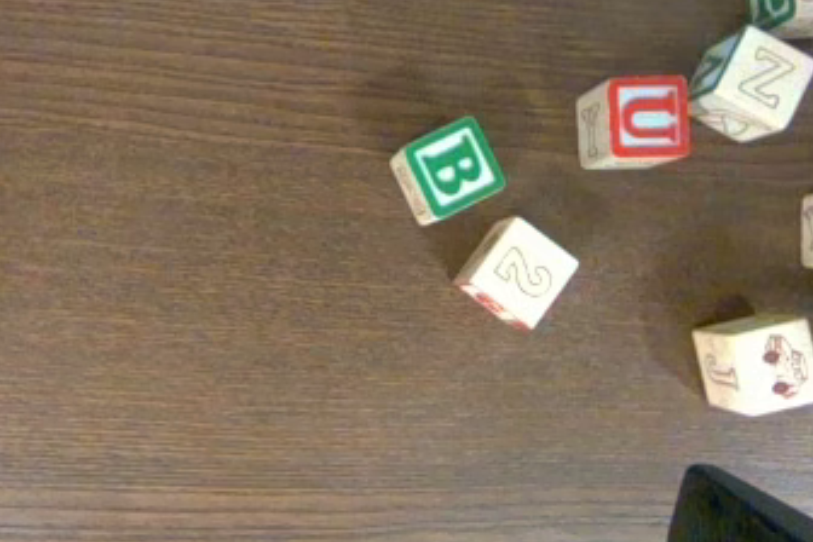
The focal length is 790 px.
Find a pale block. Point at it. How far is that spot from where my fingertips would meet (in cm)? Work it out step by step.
Where the fingertips would meet: pixel (283, 514), depth ≈ 9.5 cm
Pale block: pixel (756, 352), depth ≈ 28.7 cm
Ahead = object depth - fingertip depth = 28.7 - 9.5 = 19.2 cm
Right of the fingertips ≈ 17.2 cm
Down from the fingertips ≈ 0.9 cm
Total distance = sqrt(ahead^2 + right^2 + down^2) = sqrt(19.2^2 + 17.2^2 + 0.9^2) = 25.8 cm
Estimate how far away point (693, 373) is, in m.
0.317
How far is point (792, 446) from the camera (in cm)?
31.6
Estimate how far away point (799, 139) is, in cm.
32.5
